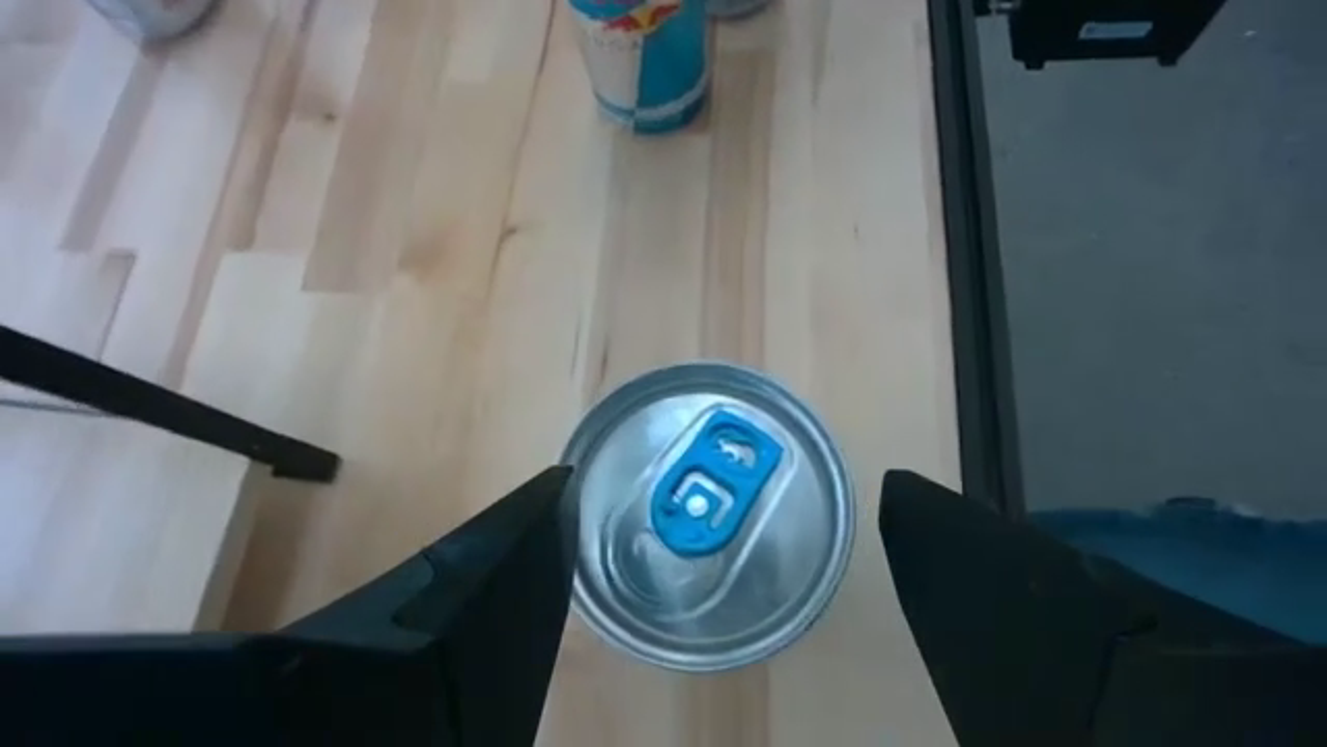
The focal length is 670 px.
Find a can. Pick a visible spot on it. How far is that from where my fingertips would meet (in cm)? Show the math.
Where the fingertips would meet: at (731, 497), depth ≈ 11.0 cm
Can: at (712, 486), depth ≈ 11.2 cm
Forward = object depth - fingertip depth = 11.2 - 11.0 = 0.2 cm
Right of the fingertips ≈ -0.3 cm
Down from the fingertips ≈ -0.1 cm
Straight-line distance = √(forward² + right² + down²) = √(0.2² + (-0.3)² + (-0.1)²) = 0.4 cm
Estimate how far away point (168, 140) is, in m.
0.330
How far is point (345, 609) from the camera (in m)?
0.062
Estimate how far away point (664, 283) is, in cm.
27.3
